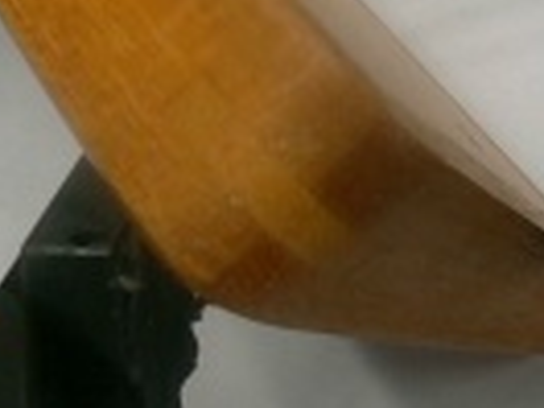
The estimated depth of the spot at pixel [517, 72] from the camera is 19.7 centimeters.
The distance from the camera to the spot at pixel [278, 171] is 6.3 centimeters.
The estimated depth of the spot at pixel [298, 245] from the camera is 6.4 centimeters.
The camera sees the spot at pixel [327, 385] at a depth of 16.3 centimeters.
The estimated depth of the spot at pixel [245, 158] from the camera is 6.3 centimeters.
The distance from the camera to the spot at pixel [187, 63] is 6.6 centimeters.
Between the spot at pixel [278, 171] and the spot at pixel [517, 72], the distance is 14.7 centimeters.
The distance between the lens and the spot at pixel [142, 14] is 6.8 centimeters.
